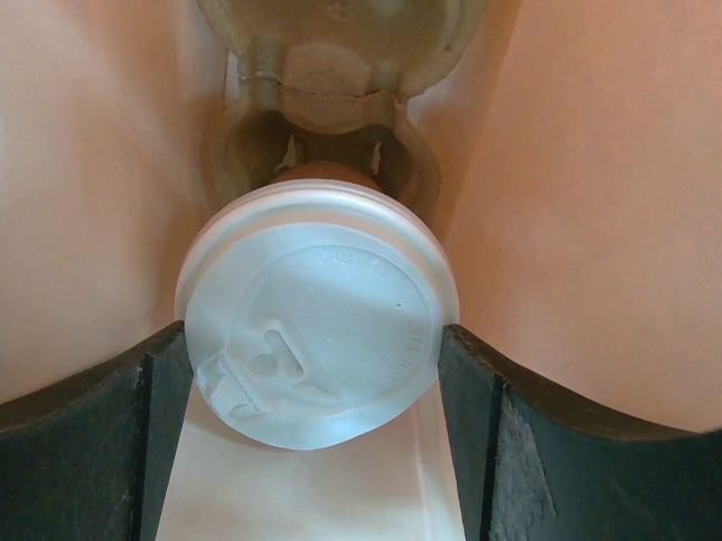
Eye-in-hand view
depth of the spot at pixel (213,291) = 134 millimeters.
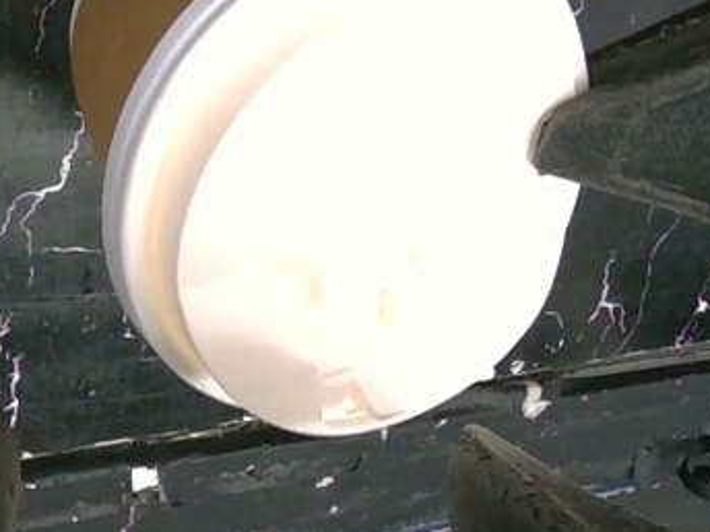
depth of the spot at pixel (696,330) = 394 millimeters.
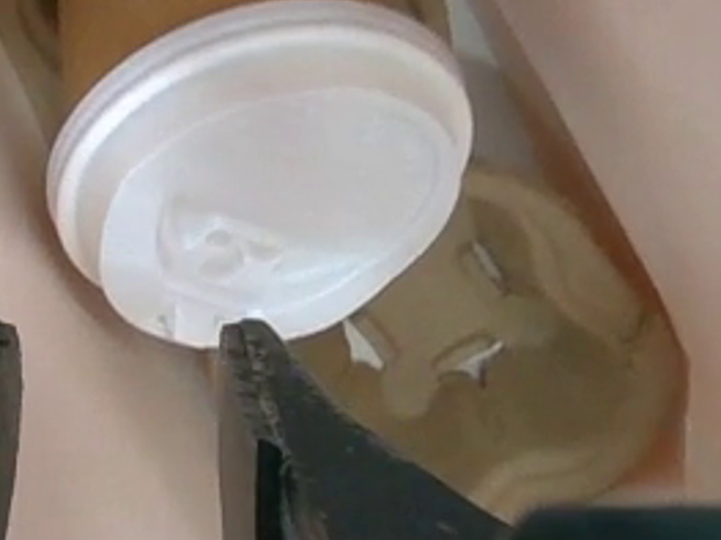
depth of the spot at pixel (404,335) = 349 millimeters.
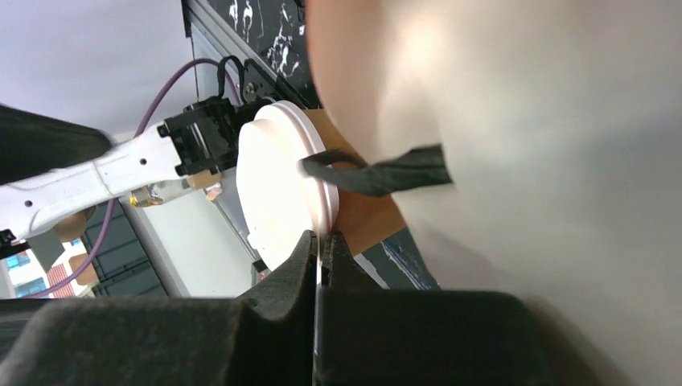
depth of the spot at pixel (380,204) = 157 millimeters.
